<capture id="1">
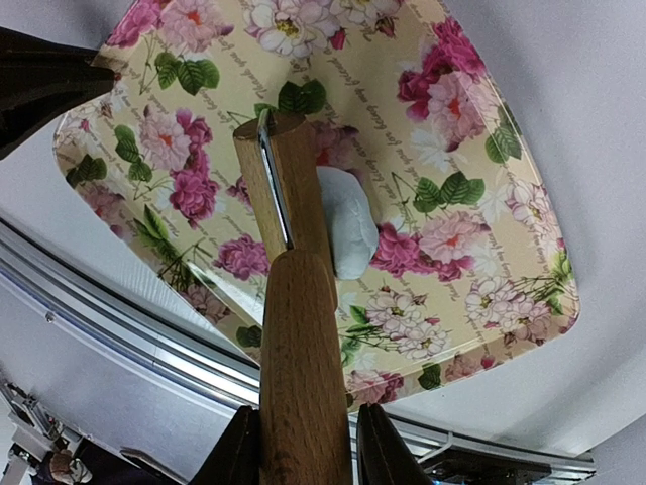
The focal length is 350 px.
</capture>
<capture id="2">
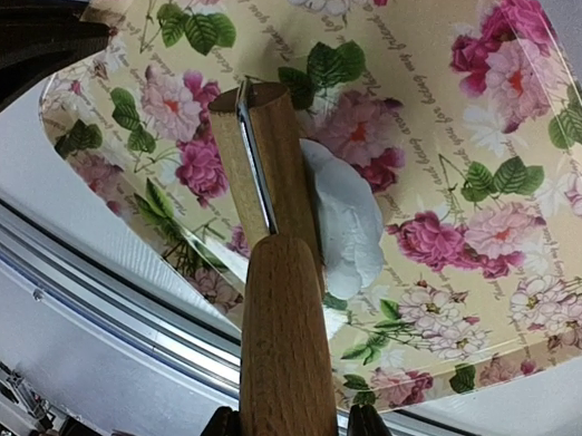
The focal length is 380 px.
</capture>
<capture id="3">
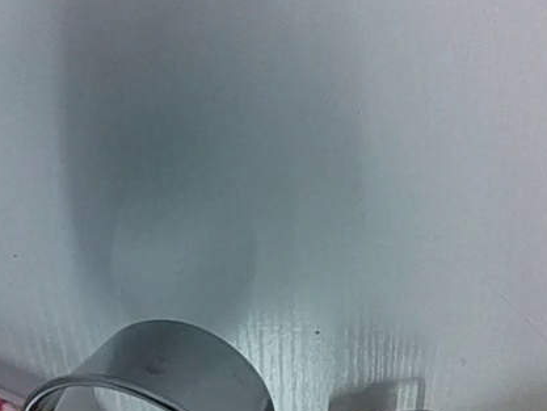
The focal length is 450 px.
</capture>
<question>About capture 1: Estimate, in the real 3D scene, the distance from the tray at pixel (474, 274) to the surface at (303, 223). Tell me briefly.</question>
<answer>About 4.5 inches.</answer>
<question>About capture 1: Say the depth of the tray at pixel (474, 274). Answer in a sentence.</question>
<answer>It's roughly 7.4 inches from the lens.</answer>
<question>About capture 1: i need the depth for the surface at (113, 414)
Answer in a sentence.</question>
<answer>The depth is 15.6 inches.</answer>
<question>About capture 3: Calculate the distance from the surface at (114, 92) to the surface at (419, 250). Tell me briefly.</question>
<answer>Close to 5.0 inches.</answer>
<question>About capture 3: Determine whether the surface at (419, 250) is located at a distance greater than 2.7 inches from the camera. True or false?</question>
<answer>True.</answer>
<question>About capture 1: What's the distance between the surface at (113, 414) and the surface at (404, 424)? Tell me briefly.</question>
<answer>About 15.4 inches.</answer>
